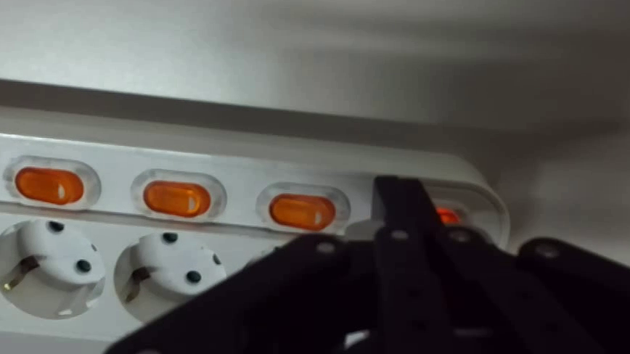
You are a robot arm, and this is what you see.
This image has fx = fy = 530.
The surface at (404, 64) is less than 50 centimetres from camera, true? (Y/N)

Y.

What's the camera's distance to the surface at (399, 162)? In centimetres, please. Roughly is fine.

The surface at (399, 162) appears at a camera distance of 19 centimetres.

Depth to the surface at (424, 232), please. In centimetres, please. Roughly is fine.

The surface at (424, 232) is at a depth of 14 centimetres.

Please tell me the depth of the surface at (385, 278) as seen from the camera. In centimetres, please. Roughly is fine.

The surface at (385, 278) sits 10 centimetres from the camera.

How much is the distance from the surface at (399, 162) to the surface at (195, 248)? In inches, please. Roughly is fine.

A string stretched from the surface at (399, 162) to the surface at (195, 248) would measure 3 inches.

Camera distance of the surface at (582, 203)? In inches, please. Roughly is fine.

The surface at (582, 203) is at a depth of 9 inches.

